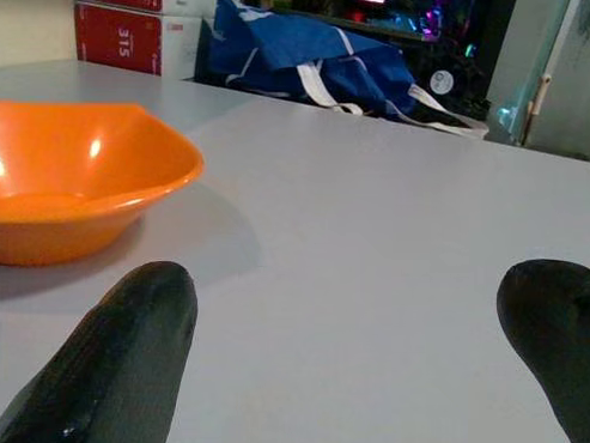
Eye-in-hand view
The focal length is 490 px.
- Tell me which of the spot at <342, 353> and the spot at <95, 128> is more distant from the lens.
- The spot at <95, 128>.
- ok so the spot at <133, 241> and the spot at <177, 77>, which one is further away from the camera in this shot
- The spot at <177, 77>, it's more distant.
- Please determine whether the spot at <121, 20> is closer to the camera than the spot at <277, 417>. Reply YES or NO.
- NO
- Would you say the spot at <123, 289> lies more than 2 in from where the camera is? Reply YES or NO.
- YES
